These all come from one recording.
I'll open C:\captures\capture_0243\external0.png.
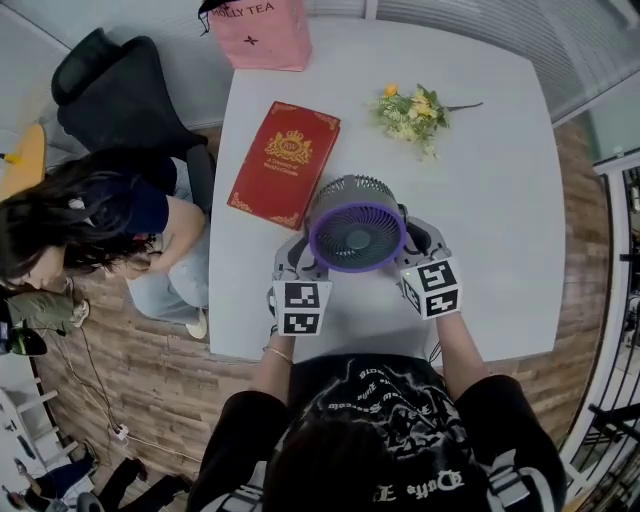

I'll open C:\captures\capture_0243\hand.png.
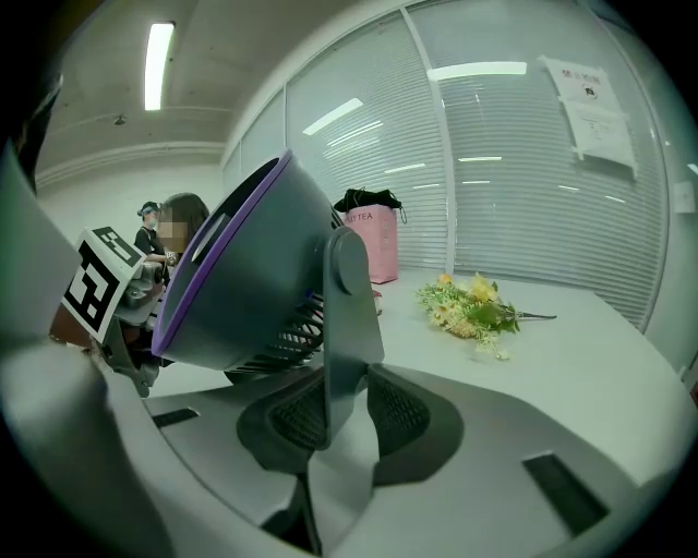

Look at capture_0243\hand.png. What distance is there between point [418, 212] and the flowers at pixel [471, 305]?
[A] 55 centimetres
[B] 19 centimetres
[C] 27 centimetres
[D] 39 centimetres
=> A
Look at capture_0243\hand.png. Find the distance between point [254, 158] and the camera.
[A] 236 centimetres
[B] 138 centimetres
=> B
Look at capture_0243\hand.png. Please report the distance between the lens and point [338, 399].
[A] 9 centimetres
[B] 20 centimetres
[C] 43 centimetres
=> A
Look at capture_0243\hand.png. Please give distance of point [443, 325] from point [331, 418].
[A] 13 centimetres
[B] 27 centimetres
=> B
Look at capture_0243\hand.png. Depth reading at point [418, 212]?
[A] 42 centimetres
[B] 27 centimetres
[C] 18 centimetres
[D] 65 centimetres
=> D
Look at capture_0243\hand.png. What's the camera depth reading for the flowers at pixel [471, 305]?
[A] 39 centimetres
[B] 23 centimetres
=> B
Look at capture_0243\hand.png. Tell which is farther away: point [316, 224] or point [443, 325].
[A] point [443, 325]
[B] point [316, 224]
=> A
